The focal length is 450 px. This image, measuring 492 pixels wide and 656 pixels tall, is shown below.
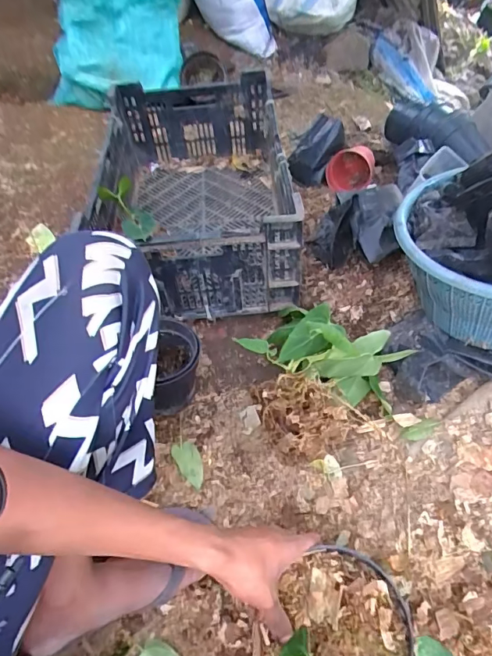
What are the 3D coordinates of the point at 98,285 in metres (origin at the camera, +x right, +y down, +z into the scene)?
(-0.140, -0.040, 0.423)

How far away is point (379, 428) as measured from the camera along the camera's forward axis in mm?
740

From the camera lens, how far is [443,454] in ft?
2.269

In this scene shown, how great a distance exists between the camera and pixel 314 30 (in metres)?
1.927

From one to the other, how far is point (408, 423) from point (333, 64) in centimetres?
184.6

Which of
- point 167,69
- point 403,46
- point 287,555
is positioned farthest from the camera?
point 403,46

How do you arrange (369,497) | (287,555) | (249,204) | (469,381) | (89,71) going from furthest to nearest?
(89,71)
(249,204)
(469,381)
(369,497)
(287,555)

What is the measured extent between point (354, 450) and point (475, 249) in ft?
1.230

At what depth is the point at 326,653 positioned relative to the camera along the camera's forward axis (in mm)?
451

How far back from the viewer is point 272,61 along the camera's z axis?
2017 mm

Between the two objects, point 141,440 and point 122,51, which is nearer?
point 141,440

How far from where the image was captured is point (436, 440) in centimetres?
70.7

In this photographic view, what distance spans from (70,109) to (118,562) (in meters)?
1.490

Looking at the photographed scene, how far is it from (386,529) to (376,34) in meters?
2.214

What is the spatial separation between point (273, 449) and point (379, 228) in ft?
1.704

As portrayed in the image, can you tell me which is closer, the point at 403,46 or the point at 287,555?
the point at 287,555

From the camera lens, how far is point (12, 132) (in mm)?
1426

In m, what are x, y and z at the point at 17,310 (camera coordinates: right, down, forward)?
(-0.213, -0.016, 0.415)

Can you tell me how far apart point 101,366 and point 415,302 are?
68.6 cm

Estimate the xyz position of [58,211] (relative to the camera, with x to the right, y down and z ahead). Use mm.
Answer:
(-488, -305, 1162)

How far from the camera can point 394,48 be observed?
6.747 feet

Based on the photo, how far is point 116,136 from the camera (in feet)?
3.520

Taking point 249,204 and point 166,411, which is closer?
point 166,411
